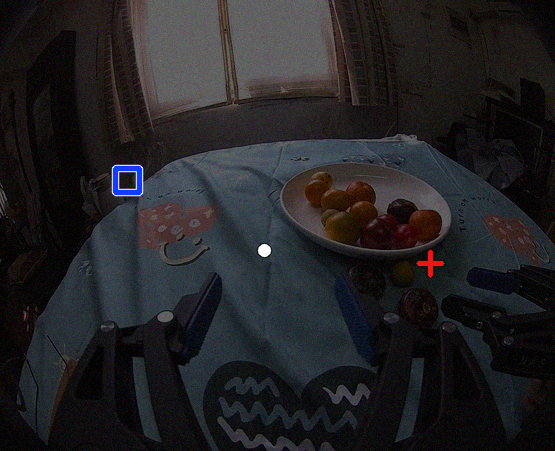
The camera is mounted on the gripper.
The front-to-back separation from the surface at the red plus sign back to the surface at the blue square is 0.917 metres.
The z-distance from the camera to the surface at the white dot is 0.250 metres.
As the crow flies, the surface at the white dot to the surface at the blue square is 1.323 metres.
